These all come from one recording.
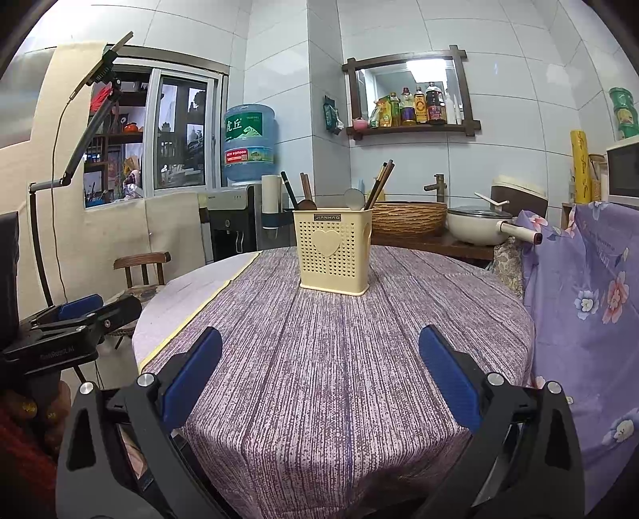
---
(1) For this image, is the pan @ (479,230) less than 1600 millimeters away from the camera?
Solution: yes
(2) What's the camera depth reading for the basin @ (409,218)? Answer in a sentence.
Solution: The range from the camera to the basin @ (409,218) is 909 millimeters.
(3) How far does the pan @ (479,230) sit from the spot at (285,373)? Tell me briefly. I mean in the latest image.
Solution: Straight-line distance, the spot at (285,373) to the pan @ (479,230): 803 millimeters.
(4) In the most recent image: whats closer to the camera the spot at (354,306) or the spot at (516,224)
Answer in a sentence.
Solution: Of the spot at (354,306) and the spot at (516,224), nearest the camera position is the spot at (354,306).
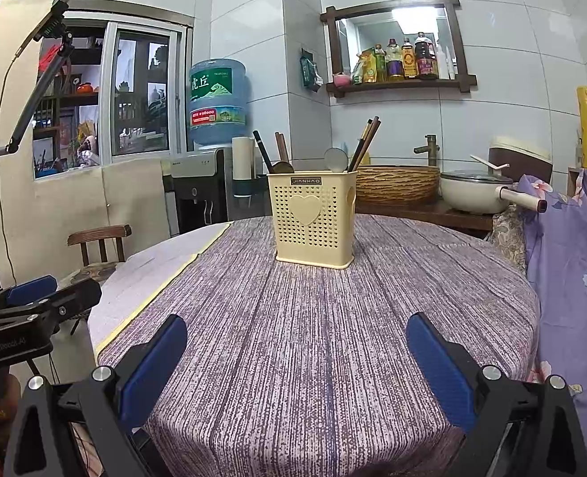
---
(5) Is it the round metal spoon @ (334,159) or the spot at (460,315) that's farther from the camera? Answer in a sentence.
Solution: Of the round metal spoon @ (334,159) and the spot at (460,315), the more remote from the camera is the round metal spoon @ (334,159).
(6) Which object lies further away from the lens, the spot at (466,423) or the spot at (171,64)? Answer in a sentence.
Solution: Of the spot at (466,423) and the spot at (171,64), the more distant from the viewpoint is the spot at (171,64).
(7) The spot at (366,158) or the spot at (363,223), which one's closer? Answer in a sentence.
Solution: Looking at the spot at (363,223) and the spot at (366,158), the camera sits closer to the spot at (363,223).
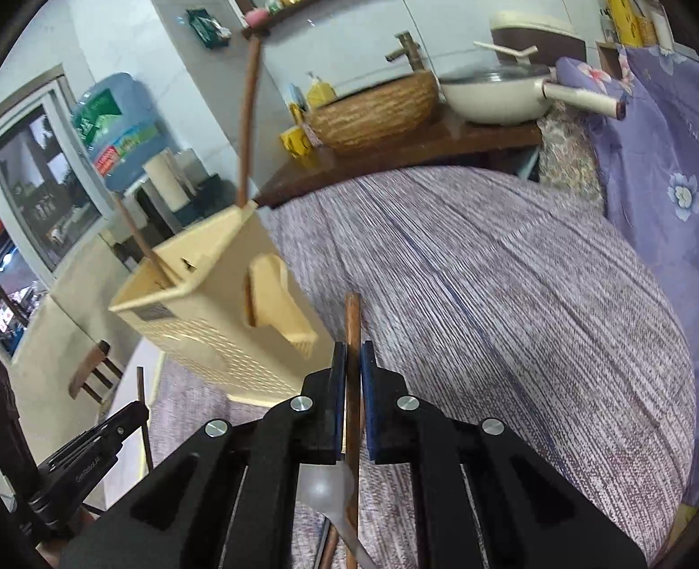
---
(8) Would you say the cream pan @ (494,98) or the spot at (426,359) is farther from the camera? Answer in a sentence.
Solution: Comparing how far the cream pan @ (494,98) and the spot at (426,359) are from the camera, the farther is the cream pan @ (494,98).
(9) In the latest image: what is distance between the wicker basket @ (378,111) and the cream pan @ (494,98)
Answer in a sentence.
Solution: Between the wicker basket @ (378,111) and the cream pan @ (494,98), the distance is 257 millimeters.
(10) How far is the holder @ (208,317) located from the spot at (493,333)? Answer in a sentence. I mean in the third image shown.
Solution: distance from the holder @ (208,317) to the spot at (493,333) is roughly 197 millimeters
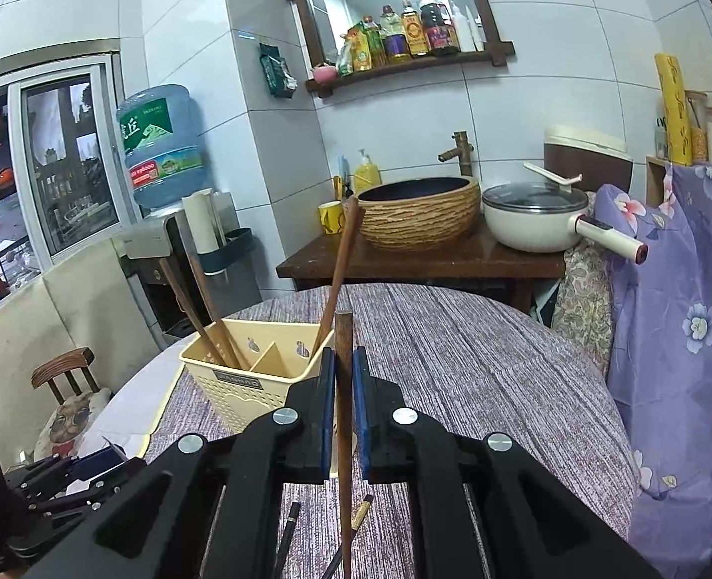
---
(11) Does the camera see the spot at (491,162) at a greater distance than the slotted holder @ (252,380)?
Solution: yes
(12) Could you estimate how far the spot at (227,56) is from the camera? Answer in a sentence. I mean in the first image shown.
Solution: Relative to the camera, the spot at (227,56) sits at a depth of 1046 millimeters.
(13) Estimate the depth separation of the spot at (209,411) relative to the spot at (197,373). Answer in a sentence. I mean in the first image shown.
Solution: The range offset of the spot at (209,411) beyond the spot at (197,373) is 101 millimeters.
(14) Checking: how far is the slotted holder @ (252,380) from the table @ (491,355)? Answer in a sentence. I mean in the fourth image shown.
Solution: Between the slotted holder @ (252,380) and the table @ (491,355), the distance is 322 millimeters.
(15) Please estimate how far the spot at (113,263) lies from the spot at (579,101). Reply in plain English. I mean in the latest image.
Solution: Straight-line distance, the spot at (113,263) to the spot at (579,101): 1705 millimeters.
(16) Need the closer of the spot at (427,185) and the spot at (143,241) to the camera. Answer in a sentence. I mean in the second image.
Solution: The nearer to the camera, of the spot at (427,185) and the spot at (143,241), is the spot at (427,185).
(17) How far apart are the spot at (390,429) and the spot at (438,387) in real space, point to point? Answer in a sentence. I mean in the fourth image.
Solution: The direct distance between the spot at (390,429) and the spot at (438,387) works out to 315 millimeters.
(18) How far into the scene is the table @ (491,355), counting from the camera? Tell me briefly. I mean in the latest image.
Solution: The camera is separated from the table @ (491,355) by 396 millimeters.
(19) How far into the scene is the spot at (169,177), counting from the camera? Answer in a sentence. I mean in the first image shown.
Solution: By my estimate, the spot at (169,177) is 1024 millimeters from the camera.
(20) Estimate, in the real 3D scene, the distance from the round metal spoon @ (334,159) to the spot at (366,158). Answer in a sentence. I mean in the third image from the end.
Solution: The 3D distance between the round metal spoon @ (334,159) and the spot at (366,158) comes to 1015 millimeters.
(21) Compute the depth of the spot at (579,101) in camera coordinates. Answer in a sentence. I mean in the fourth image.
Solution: Seen from the camera, the spot at (579,101) lies at a depth of 683 millimeters.
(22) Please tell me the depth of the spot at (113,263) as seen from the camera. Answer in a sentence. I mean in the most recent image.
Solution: The picture puts the spot at (113,263) at a depth of 819 millimeters.
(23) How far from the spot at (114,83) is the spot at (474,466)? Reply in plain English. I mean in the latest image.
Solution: Straight-line distance, the spot at (474,466) to the spot at (114,83): 1387 millimeters.
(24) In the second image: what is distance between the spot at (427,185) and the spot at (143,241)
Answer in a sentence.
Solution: Going straight from the spot at (427,185) to the spot at (143,241) covers 1182 millimeters.
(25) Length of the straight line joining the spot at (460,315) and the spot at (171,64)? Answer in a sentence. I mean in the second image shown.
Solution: The 3D distance between the spot at (460,315) and the spot at (171,64) comes to 1478 millimeters.
